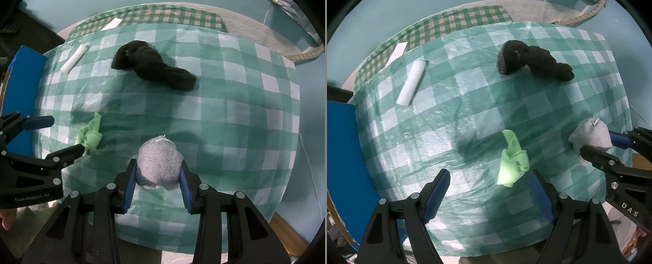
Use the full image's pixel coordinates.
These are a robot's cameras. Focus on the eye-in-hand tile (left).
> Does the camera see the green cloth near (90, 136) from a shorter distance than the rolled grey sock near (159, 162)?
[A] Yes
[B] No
[B]
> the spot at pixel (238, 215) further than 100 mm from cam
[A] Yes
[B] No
[B]
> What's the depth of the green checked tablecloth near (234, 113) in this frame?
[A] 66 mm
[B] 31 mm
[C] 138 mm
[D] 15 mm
[C]
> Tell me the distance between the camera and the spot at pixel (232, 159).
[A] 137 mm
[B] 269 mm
[A]
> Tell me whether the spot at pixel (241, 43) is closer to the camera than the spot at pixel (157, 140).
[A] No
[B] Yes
[A]
